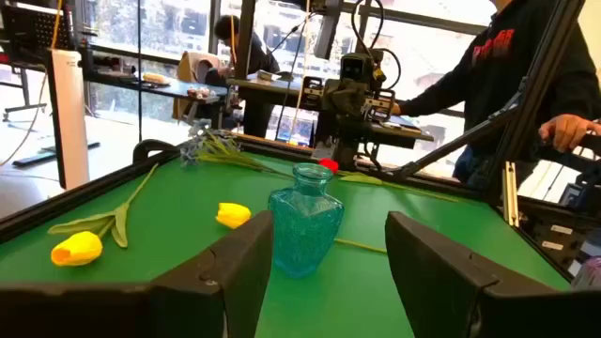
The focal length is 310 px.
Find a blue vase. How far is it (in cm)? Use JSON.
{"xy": [307, 211], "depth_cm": 32.6}
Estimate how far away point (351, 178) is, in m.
0.734
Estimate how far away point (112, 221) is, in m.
0.401
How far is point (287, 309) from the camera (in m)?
0.318
